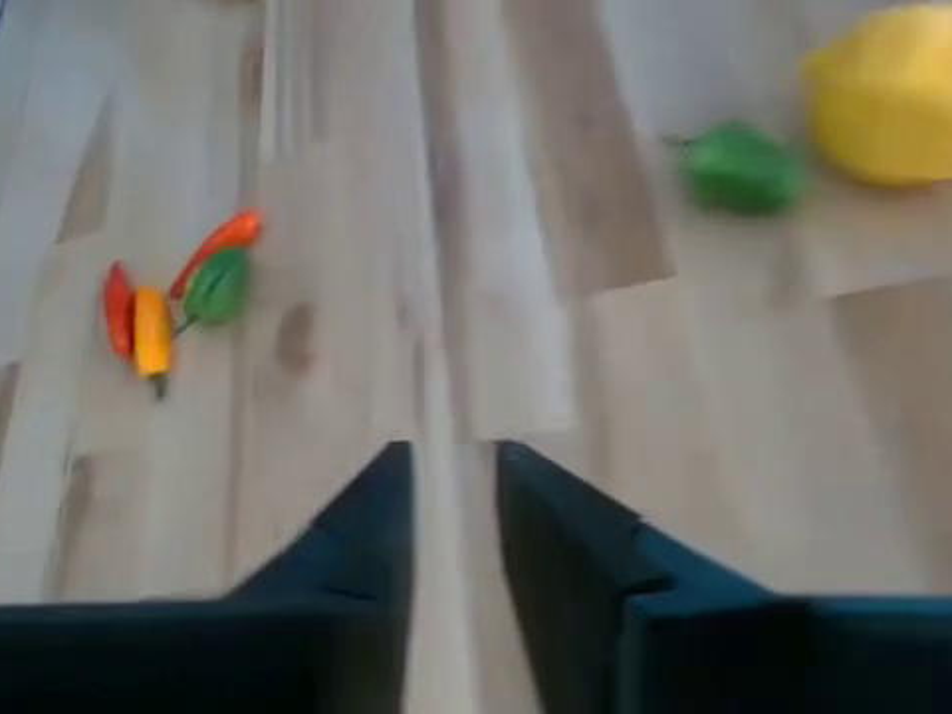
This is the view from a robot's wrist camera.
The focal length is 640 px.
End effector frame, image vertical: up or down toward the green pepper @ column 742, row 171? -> Up
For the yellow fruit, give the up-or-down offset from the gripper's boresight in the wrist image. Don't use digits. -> Seven centimetres up
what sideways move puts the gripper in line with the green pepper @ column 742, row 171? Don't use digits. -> Eleven centimetres right
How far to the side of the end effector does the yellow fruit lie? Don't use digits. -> Fourteen centimetres right
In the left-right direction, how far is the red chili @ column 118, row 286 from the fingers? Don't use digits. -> Fifteen centimetres left
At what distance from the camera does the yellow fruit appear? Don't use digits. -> Nineteen centimetres
